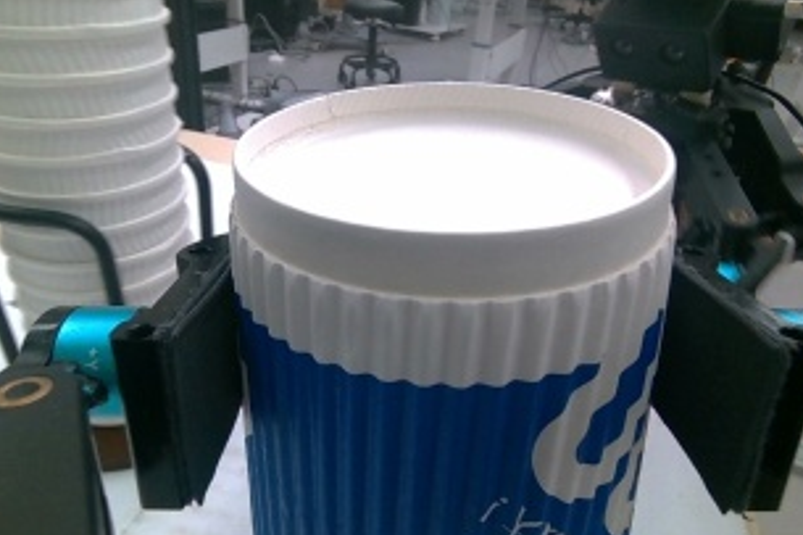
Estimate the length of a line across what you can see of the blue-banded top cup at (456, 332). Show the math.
Physical size ~ 5.7 cm
Edge pixels: (243, 332), (659, 332)
Size in the image = 659 - 243 = 416 px
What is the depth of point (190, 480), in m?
0.079
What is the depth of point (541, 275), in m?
0.063
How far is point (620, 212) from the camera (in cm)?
6.4
